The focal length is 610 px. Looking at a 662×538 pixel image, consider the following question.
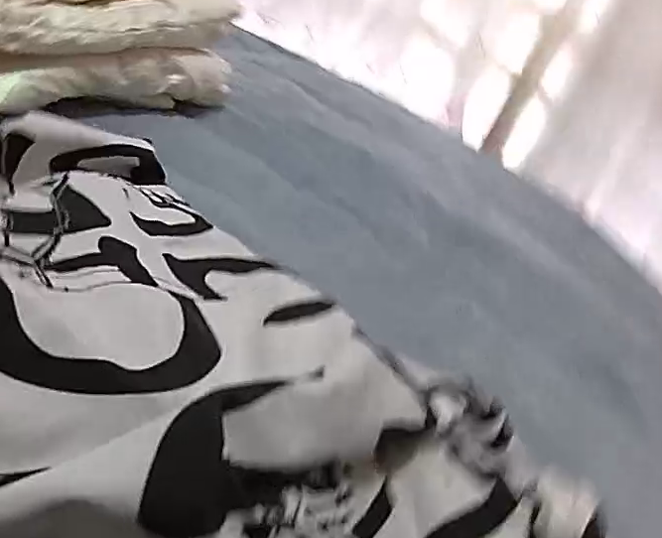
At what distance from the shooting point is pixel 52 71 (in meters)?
0.457

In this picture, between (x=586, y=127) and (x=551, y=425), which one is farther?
(x=586, y=127)

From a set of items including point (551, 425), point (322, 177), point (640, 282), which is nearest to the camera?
point (551, 425)

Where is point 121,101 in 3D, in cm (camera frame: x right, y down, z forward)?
(-18.6, -16.5, 53.8)

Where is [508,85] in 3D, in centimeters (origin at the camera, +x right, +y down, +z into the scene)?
(39.0, -41.9, 127.7)

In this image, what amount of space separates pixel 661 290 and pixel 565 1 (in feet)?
2.099

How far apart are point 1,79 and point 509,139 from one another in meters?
1.079

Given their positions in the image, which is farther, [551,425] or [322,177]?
[322,177]

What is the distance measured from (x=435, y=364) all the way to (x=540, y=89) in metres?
1.031

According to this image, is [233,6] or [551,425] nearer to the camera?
[551,425]

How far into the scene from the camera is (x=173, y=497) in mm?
132

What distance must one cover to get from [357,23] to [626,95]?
1.950 ft

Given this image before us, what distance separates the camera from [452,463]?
10.15 inches

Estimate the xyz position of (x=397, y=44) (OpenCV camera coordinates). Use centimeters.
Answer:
(15.8, -51.4, 131.9)

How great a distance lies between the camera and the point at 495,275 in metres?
0.600

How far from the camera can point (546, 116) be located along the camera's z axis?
1.242 meters

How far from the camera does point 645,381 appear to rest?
24.17 inches

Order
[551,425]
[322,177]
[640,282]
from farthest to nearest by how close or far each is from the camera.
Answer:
1. [640,282]
2. [322,177]
3. [551,425]

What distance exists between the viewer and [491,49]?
1.262 metres

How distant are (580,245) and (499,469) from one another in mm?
747

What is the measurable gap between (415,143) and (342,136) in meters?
0.197

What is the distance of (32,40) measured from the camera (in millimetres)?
428

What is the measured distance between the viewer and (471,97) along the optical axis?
1311 millimetres
